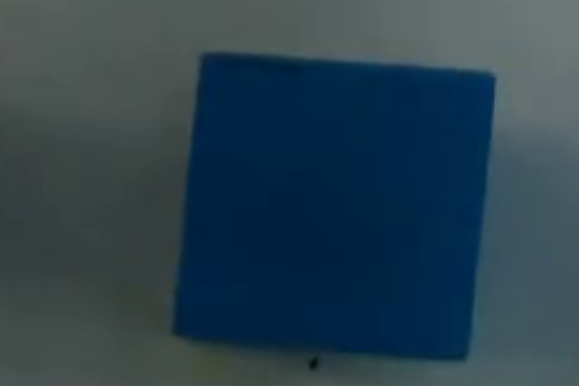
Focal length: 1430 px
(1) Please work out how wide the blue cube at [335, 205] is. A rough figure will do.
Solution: 5 cm.
